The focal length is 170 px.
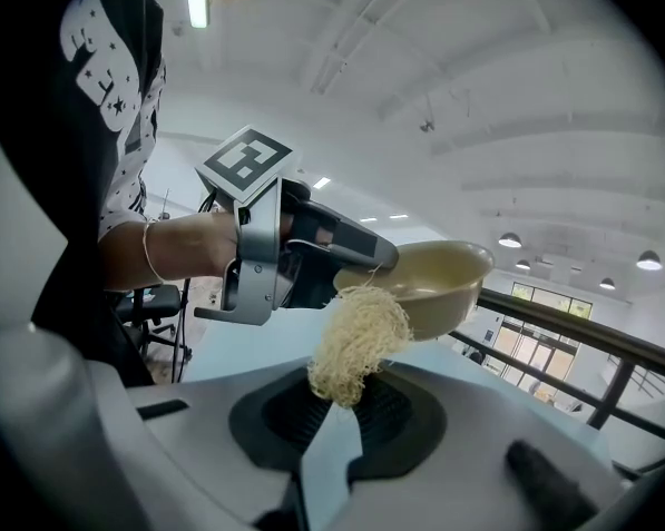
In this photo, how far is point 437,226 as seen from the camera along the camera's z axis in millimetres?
3774

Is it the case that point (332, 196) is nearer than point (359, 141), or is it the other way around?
point (359, 141)

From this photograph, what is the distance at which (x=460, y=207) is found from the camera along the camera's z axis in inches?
146.91

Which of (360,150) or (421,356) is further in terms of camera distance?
(360,150)

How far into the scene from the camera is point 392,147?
8.874 feet

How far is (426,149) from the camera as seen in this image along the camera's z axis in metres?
2.85

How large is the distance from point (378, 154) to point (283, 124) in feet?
5.54

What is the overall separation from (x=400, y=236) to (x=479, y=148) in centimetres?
373.2

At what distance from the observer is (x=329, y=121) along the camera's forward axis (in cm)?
227.3

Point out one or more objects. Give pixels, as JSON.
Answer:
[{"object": "bowl", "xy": [433, 279]}, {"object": "scrubber", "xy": [360, 334]}]

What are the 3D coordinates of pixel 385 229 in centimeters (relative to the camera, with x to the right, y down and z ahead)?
(198.9, -134.6, 603.7)

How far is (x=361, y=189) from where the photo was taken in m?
2.90

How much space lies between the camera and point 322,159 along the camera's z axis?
2.52 metres

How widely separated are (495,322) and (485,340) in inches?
32.17

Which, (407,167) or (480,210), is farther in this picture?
(480,210)

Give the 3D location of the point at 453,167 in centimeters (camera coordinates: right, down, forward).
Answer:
(268.3, -224.0, 294.9)

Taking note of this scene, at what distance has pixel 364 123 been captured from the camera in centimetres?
240.4

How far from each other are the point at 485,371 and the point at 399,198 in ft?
11.18
